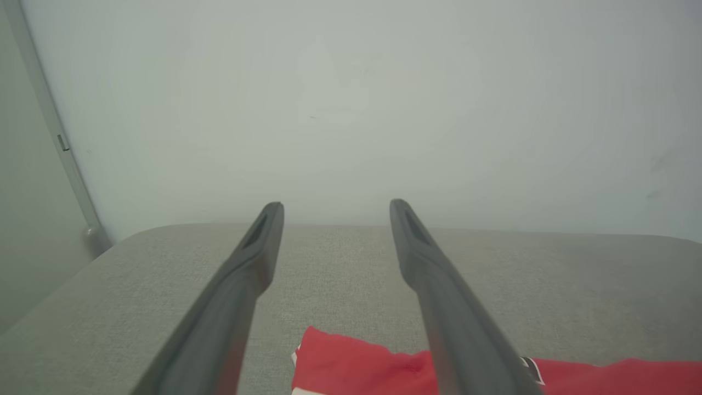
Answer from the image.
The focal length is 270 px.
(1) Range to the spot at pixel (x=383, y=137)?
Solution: About 58.8 centimetres
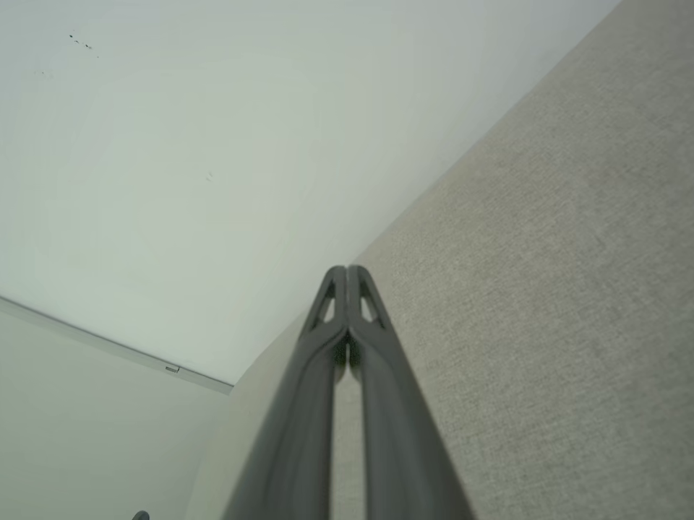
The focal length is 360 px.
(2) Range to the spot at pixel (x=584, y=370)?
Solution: About 17.6 centimetres
